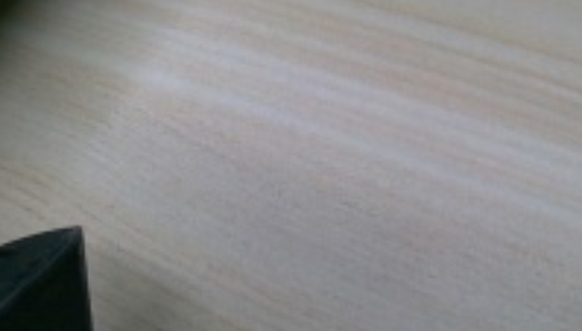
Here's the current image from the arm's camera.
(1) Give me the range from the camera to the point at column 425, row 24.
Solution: About 129 millimetres
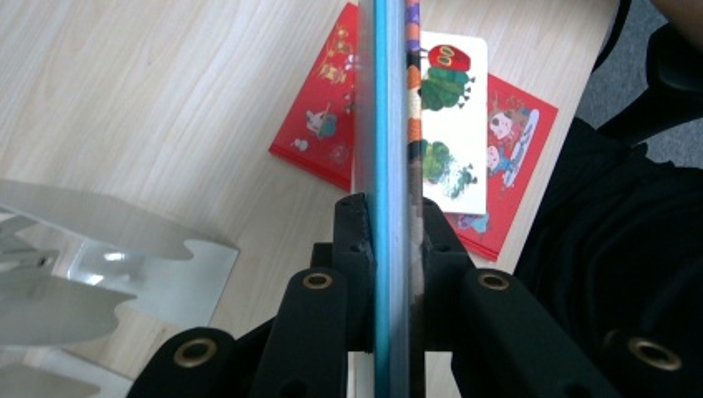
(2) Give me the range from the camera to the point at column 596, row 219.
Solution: About 438 millimetres
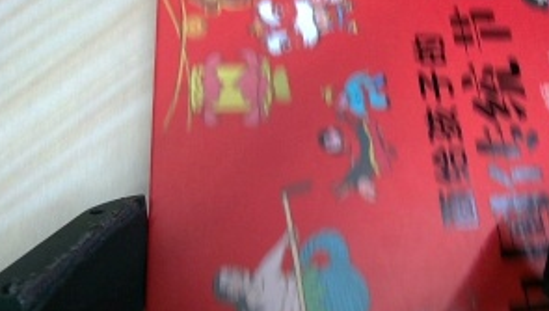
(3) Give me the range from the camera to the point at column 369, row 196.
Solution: About 88 millimetres
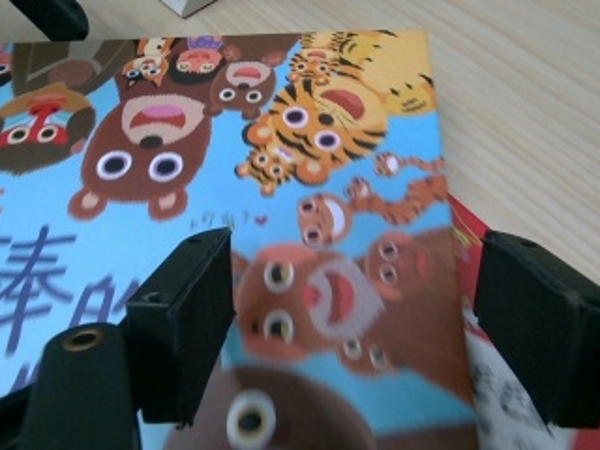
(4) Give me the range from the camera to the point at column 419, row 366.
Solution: About 100 millimetres
